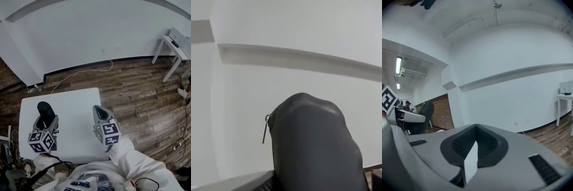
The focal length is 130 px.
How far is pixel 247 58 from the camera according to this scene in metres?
1.110

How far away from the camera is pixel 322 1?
0.968 m

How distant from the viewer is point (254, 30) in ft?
3.127

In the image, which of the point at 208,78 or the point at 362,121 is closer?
the point at 208,78

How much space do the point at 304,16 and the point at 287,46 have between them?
11.78 inches

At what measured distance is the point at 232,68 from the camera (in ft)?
3.629

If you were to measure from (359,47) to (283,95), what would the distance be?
0.827m

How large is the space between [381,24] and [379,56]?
367 mm

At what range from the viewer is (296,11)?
96.2 centimetres

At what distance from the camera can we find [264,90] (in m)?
1.138

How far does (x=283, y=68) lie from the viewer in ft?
3.727

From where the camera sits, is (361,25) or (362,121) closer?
(361,25)

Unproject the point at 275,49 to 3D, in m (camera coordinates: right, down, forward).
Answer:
(-0.099, -0.373, 1.037)

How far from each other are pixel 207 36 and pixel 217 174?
1.127 meters

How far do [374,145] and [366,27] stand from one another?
1386 mm

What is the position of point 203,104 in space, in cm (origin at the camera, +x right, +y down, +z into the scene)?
(-65.0, 5.5, 95.0)

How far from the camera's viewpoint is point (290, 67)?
1139mm

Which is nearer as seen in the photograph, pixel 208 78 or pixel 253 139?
pixel 208 78

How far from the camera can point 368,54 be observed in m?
1.034

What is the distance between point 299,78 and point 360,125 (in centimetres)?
85.5

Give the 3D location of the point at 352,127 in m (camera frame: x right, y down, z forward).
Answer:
(0.704, 0.341, 1.226)
